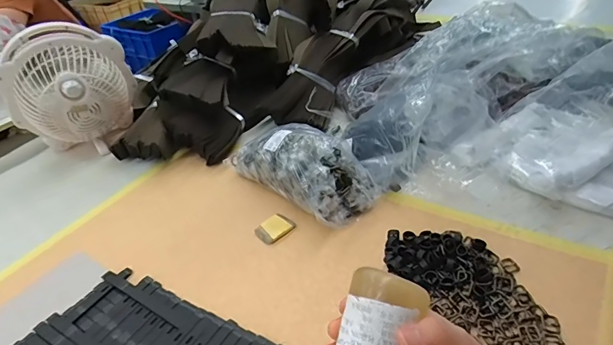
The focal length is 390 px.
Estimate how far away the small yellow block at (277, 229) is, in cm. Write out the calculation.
Edge pixels: (259, 239), (288, 218)
Physical size ≈ 5.8 cm
Size in the image = √((288 - 259)² + (239 - 218)²) = 36 px
Distance from the camera = focal length · physical size / size in the image = 390 · 5.8 / 36 = 62.8 cm
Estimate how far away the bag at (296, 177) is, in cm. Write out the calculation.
Edge pixels: (254, 138), (372, 205)
Physical size ≈ 24.1 cm
Size in the image = √((372 - 254)² + (205 - 138)²) = 136 px
Distance from the camera = focal length · physical size / size in the image = 390 · 24.1 / 136 = 69.1 cm
